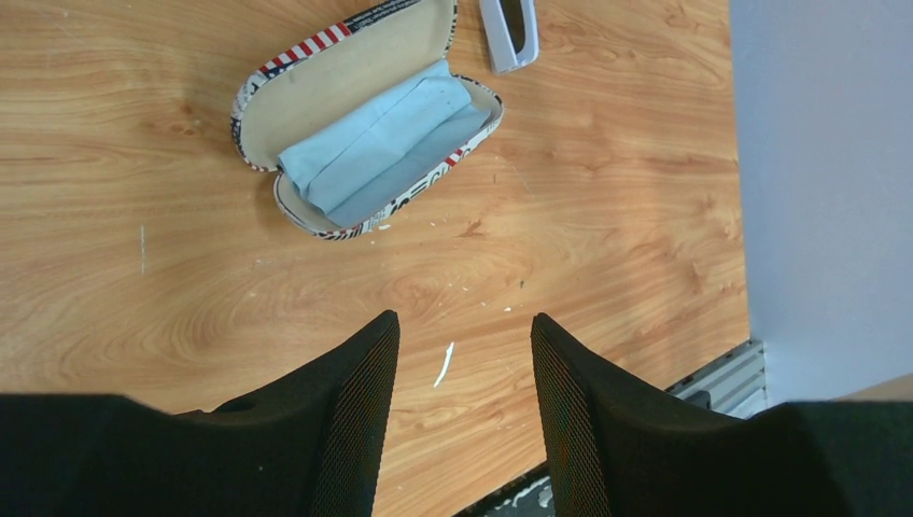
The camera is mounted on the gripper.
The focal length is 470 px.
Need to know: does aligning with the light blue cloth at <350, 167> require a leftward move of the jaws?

Yep.

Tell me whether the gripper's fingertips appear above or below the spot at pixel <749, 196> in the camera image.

In the camera image, the gripper's fingertips are below the spot at pixel <749, 196>.

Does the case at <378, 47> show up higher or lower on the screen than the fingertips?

In the photo, the case at <378, 47> appears higher than the fingertips.

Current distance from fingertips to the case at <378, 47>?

Roughly 7.3in.

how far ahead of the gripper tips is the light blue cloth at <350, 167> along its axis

Roughly 5.1in ahead of the tips.

